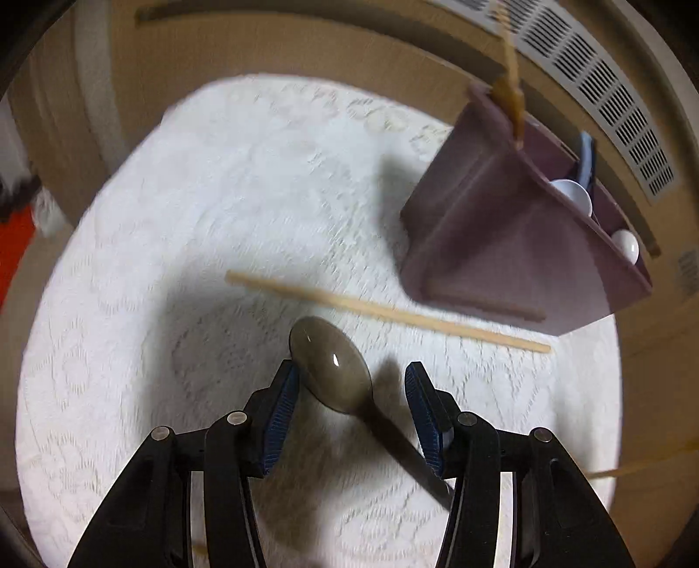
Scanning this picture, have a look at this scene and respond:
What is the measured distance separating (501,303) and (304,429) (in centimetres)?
11.9

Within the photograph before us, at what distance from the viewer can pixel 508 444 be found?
66mm

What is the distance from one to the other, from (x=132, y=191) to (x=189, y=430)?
0.510 feet

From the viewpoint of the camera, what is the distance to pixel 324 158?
7.01 inches

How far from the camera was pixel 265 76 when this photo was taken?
20.0cm

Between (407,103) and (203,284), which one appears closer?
(203,284)

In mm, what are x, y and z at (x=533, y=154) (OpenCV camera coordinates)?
(104, -80, 111)

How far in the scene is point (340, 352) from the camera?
11.8cm

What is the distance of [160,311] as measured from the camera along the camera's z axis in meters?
0.111

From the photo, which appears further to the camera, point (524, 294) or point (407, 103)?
point (407, 103)

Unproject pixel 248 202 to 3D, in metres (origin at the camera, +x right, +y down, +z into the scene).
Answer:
(-0.062, -0.056, 0.148)

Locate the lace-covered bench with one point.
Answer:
(175, 262)

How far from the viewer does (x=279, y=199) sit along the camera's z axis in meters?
0.155

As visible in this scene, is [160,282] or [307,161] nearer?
[160,282]

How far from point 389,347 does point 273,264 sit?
7.5 cm

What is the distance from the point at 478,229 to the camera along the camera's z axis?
3.64 inches

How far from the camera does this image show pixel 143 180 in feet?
0.436

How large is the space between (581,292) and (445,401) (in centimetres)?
9.6
